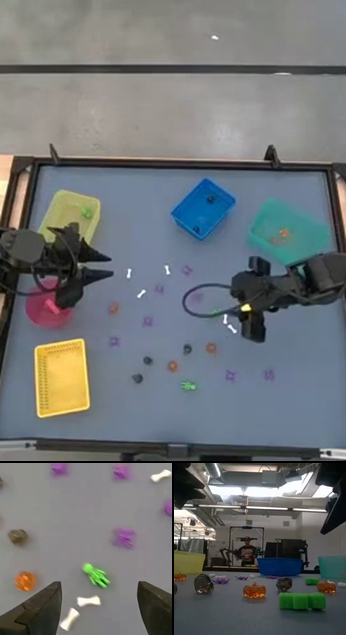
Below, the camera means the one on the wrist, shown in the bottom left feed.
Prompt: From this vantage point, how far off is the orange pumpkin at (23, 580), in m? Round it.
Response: 0.21

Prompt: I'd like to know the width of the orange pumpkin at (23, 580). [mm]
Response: 25

